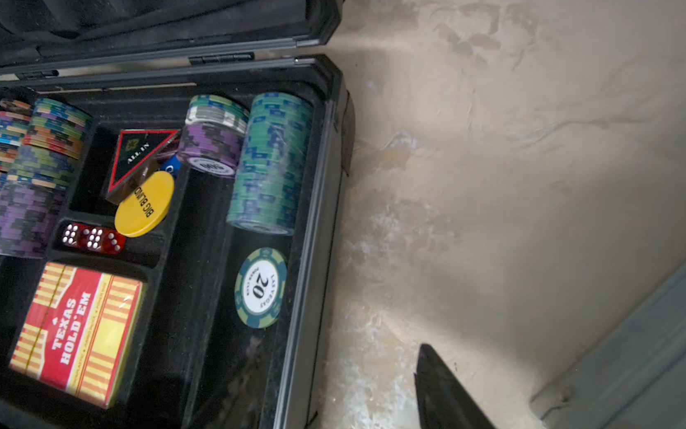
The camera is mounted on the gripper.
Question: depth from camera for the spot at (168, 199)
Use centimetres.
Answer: Roughly 19.2 cm from the viewpoint.

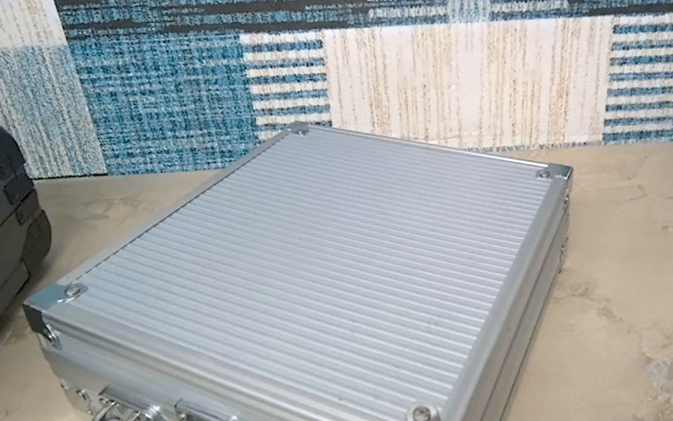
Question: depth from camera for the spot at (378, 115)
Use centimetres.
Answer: Roughly 51.0 cm from the viewpoint.

